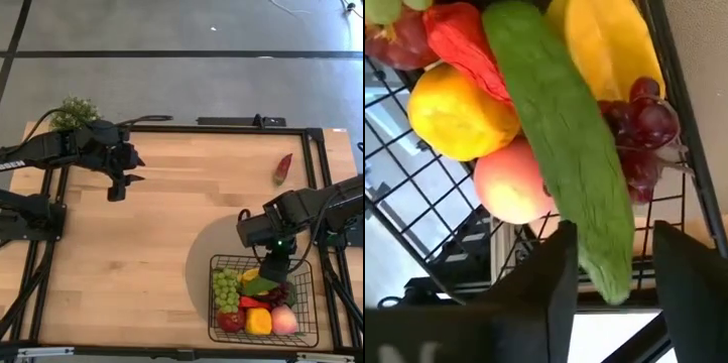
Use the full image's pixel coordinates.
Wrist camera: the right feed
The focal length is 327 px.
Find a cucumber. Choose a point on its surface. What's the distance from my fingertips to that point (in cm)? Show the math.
Where the fingertips would meet: pixel (616, 237), depth: about 10.9 cm
Cucumber: pixel (562, 131), depth: about 14.4 cm
Forward = object depth - fingertip depth = 14.4 - 10.9 = 3.5 cm
Right of the fingertips: about -2.0 cm
Down from the fingertips: about -4.1 cm
Total distance = sqrt(forward^2 + right^2 + down^2) = sqrt(3.5^2 + (-2.0)^2 + (-4.1)^2) = 5.7 cm
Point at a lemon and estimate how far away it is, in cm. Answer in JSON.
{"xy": [456, 106], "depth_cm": 19.4}
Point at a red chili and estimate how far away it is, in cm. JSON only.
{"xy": [461, 45], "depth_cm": 16.9}
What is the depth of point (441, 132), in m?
0.208
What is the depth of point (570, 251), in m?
0.081
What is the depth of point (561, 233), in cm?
9.3
